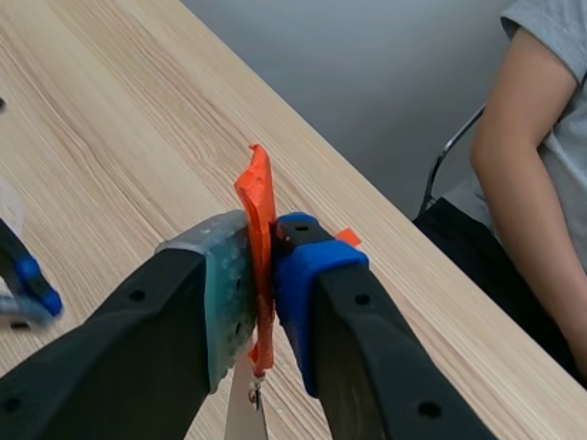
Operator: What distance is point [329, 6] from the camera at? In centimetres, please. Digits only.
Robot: 87.9
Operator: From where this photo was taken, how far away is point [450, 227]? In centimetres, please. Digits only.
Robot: 79.1
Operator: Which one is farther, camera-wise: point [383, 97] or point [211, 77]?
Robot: point [383, 97]
